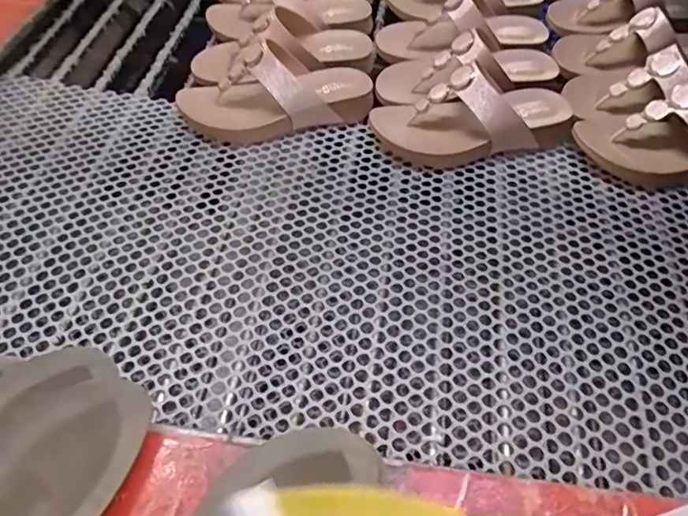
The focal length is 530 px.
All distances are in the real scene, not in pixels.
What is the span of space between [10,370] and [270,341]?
200 mm

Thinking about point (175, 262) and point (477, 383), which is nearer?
point (477, 383)

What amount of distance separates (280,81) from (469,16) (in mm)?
266

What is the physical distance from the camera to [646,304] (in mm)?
510

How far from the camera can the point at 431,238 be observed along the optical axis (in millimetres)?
556

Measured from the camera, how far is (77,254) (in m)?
0.538

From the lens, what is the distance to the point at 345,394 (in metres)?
0.455

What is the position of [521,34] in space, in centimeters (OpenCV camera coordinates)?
(24.4, -30.8, 73.5)

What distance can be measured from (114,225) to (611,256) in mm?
515

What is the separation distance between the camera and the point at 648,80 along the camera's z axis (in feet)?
2.035

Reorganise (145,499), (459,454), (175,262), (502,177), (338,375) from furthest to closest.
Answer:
1. (502,177)
2. (175,262)
3. (338,375)
4. (459,454)
5. (145,499)

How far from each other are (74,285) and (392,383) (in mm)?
320

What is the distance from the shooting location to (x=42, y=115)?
25.63 inches

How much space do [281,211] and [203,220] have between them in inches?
3.23

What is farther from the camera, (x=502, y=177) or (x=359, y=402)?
(x=502, y=177)

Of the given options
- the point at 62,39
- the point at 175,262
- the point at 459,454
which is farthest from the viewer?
the point at 62,39

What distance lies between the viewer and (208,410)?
444 millimetres

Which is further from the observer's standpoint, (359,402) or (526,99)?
(526,99)

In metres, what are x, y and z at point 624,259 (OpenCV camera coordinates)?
(0.285, 0.002, 0.542)

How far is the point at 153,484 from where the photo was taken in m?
0.365

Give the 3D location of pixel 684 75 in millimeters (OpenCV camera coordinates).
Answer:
(383, -206, 600)

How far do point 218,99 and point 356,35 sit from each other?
7.93 inches

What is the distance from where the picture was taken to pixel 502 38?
28.58 inches
